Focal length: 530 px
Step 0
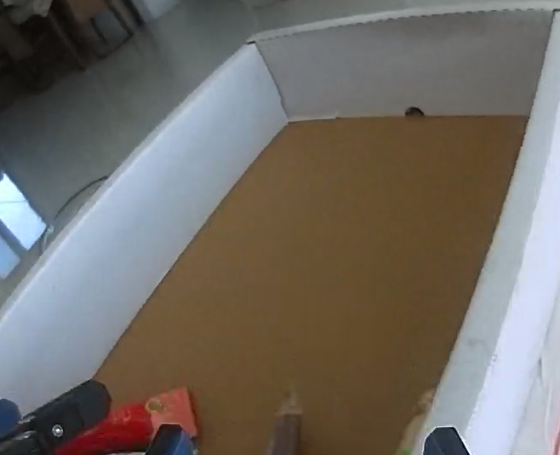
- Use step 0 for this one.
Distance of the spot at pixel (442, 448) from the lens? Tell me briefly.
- Roughly 10 cm.
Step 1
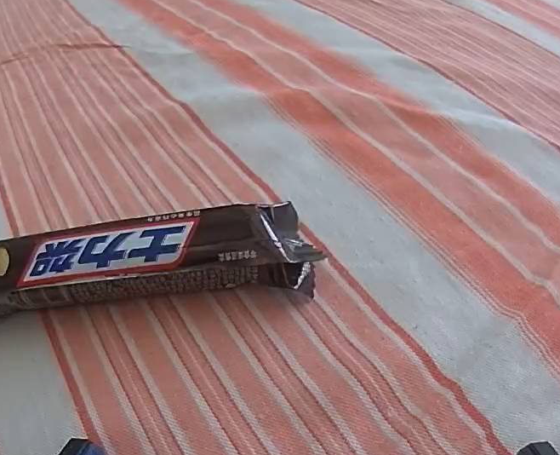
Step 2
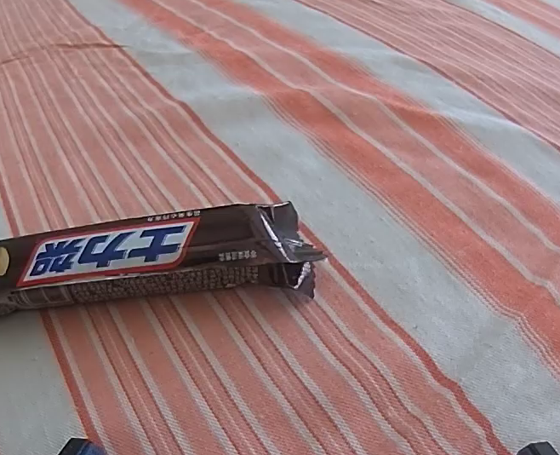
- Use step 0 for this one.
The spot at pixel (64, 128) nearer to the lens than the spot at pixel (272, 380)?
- Nope
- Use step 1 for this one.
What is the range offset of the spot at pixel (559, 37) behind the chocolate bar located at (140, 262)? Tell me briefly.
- Looks like 14 cm.
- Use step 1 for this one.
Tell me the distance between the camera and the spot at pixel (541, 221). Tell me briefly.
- It's 16 cm away.
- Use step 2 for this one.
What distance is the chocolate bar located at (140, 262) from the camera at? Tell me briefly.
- That's 13 cm.
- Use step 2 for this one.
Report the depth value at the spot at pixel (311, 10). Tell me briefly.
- Looks like 29 cm.
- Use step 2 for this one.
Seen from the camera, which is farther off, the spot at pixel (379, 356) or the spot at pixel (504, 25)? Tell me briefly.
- The spot at pixel (504, 25).
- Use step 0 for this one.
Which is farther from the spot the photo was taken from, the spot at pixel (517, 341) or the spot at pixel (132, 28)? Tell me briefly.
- The spot at pixel (132, 28), it's more distant.
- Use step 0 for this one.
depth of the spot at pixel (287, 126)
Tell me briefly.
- It's about 50 cm away.
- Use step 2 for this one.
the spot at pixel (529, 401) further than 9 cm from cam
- Yep
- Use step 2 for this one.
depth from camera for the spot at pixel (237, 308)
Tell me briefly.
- About 14 cm from the camera.
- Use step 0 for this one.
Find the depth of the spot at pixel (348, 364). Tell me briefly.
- Approximately 27 cm.
